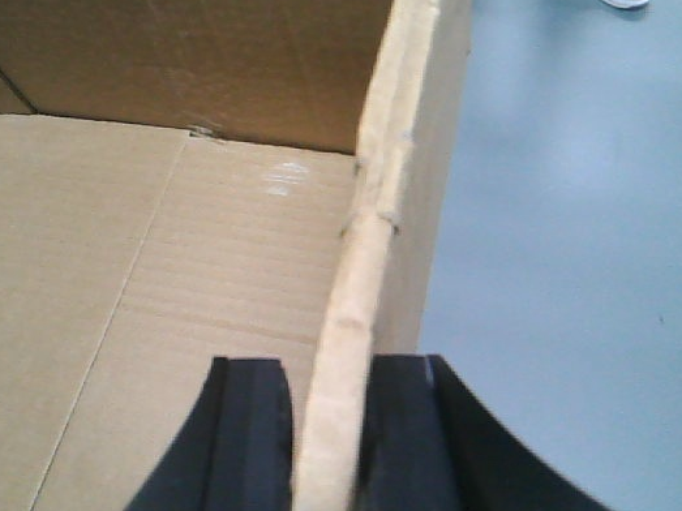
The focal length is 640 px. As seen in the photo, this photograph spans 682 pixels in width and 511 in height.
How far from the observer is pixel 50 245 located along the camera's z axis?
1.141ft

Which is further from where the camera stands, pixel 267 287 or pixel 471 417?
pixel 267 287

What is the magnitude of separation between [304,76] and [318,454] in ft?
0.78

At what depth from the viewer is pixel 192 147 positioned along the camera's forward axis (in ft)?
1.21

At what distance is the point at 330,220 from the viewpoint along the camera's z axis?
343 millimetres

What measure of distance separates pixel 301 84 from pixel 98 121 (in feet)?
0.49

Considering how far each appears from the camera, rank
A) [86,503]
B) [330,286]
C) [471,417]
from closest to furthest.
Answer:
[471,417] → [86,503] → [330,286]

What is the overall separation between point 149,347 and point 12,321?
0.253 ft

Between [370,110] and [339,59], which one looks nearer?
[370,110]

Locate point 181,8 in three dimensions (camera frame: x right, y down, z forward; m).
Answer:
(-0.073, -0.113, 0.289)

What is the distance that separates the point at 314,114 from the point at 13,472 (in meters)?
0.22

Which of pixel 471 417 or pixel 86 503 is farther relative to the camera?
pixel 86 503

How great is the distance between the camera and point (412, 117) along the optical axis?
12.6 centimetres

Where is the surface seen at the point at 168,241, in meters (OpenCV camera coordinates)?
(-0.091, -0.007, 0.340)

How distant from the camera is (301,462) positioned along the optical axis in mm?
94

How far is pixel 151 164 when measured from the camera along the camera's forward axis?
367 mm

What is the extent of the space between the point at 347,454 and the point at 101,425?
0.780 feet

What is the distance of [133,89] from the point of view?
342 mm

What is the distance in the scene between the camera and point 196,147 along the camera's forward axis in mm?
369

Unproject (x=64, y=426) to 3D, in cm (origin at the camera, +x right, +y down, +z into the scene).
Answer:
(-12.8, 7.9, 30.1)

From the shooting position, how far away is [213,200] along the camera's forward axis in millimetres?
349

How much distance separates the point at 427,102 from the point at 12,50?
0.946ft

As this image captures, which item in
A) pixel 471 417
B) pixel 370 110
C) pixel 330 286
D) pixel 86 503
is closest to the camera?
pixel 471 417
